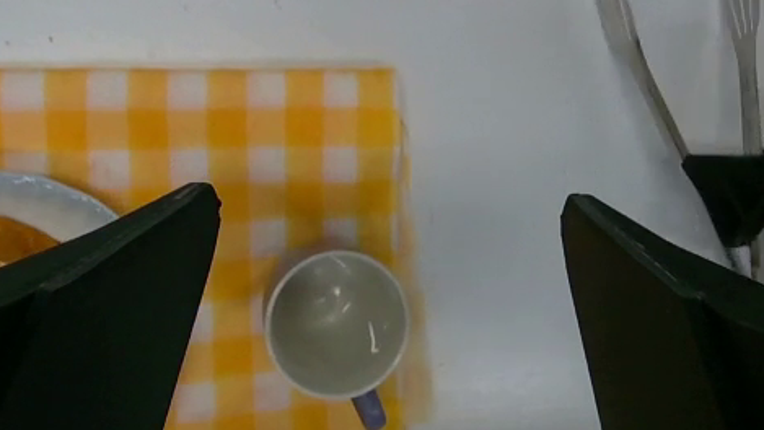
Is the separation between the plate seen at (38, 201) and the tool tip below 220 millimeters? (Y/N)
N
